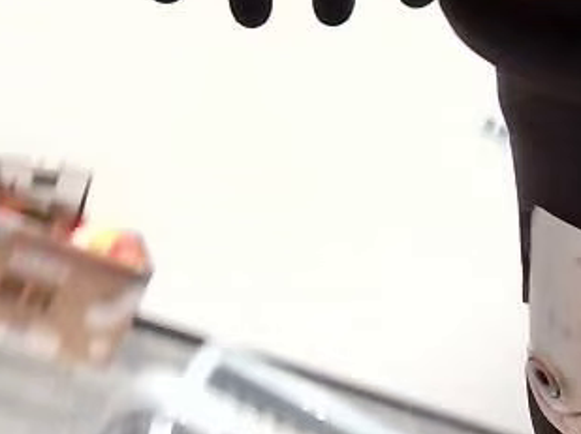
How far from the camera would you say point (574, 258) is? 7.9 centimeters
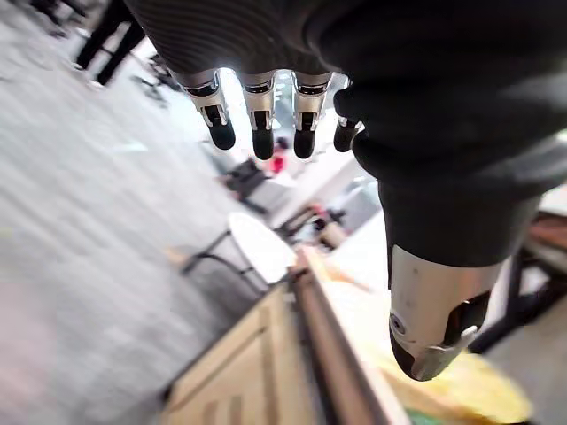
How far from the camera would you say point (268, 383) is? 44.5 centimeters
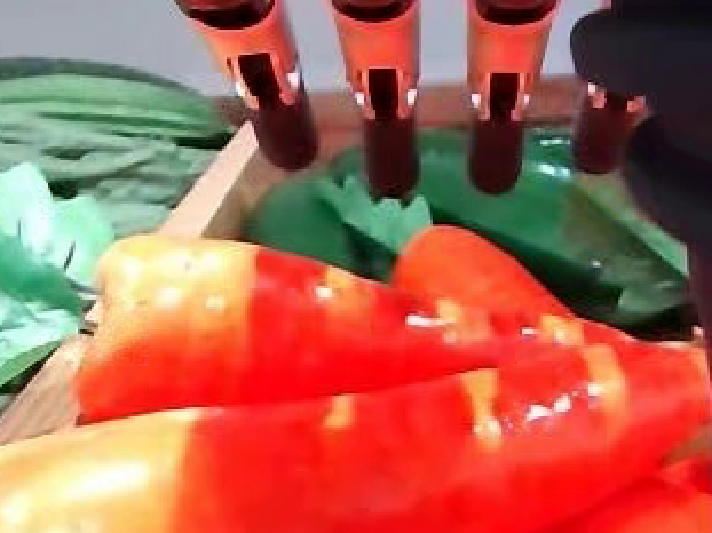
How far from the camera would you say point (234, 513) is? 9.4 centimeters
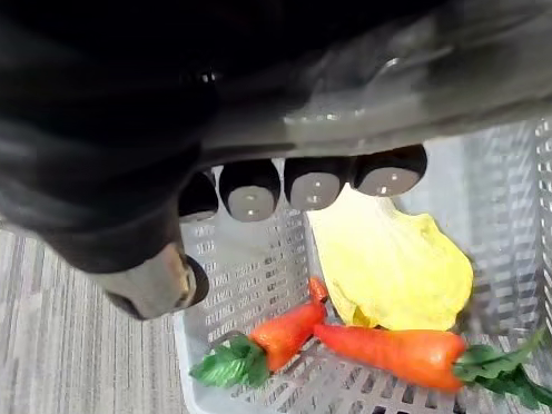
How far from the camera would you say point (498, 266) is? 30.8 centimeters
